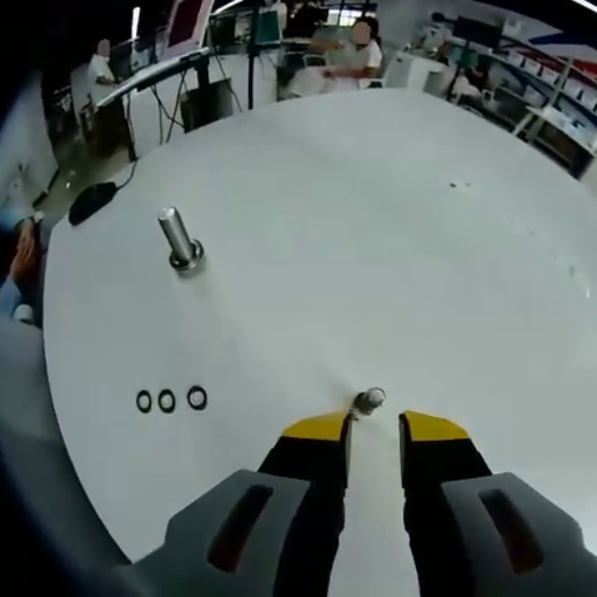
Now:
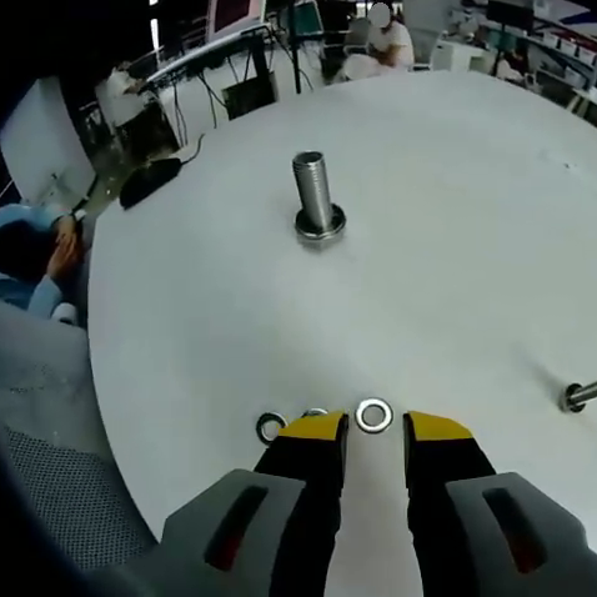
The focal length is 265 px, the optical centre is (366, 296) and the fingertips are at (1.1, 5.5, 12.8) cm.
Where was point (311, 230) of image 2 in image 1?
[180, 263]
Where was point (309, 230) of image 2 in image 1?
[179, 263]
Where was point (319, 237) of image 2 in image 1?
[185, 268]
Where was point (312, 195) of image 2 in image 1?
[175, 239]
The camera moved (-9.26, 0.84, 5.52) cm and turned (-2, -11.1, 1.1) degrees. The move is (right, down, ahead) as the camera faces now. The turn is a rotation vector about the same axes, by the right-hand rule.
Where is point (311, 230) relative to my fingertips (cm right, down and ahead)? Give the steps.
In image 1: (180, 263)
Lens distortion: too large to triangulate
Estimated depth ≈ 17.0 cm
Right of the camera ≈ -3.6 cm
Down from the camera ≈ -4.4 cm
From the fingertips = (right, down, depth) - fingertips = (-3.6, -4.4, 17.0) - (1.1, 5.5, 12.8) = (-4.7, -9.9, 4.2) cm
Between the fingers? no
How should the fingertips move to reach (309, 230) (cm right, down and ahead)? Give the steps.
In image 1: (179, 263)
Lens distortion: too large to triangulate
Estimated depth ≈ 17.0 cm
Right of the camera ≈ -3.8 cm
Down from the camera ≈ -4.4 cm
From the fingertips = (right, down, depth) - fingertips = (-3.8, -4.4, 17.0) - (1.1, 5.5, 12.8) = (-4.9, -9.9, 4.2) cm
Between the fingers? no
